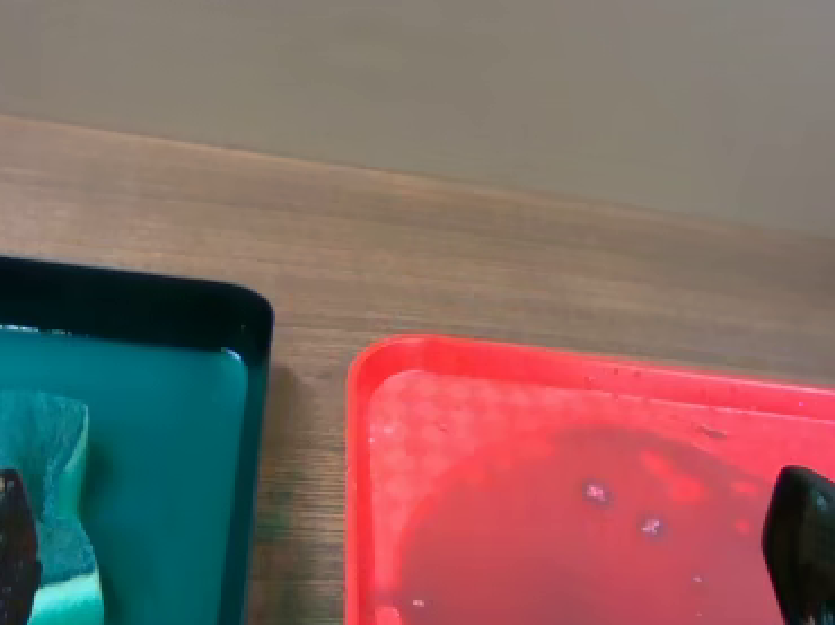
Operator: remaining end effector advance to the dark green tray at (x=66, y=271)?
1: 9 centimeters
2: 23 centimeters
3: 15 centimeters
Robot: 2
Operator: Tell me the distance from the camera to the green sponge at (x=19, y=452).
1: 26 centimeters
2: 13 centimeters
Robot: 1
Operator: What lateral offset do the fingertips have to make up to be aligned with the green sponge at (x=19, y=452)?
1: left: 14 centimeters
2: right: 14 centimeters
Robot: 1
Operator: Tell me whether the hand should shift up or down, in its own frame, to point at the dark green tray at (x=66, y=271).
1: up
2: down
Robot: 2
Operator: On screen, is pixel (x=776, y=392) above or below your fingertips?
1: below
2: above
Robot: 2
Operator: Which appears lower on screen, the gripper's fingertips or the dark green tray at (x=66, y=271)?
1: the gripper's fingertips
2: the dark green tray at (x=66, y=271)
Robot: 1
